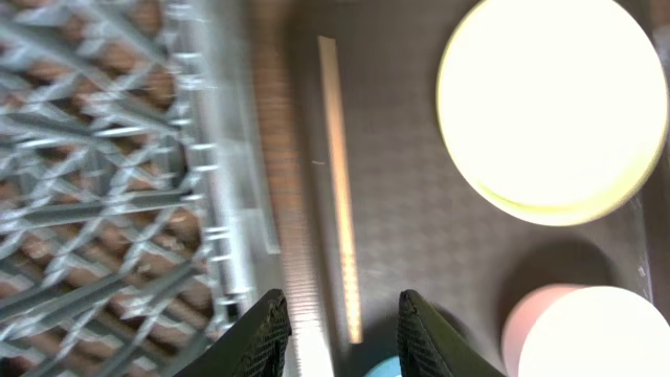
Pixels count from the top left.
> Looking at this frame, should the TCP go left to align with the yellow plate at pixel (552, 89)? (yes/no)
No
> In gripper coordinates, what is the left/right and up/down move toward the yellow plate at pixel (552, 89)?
Right by 0.176 m, up by 0.024 m
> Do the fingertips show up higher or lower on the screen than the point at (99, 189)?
Lower
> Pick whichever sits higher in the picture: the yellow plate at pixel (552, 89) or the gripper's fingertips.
The yellow plate at pixel (552, 89)
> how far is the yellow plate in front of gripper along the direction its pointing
0.214 m
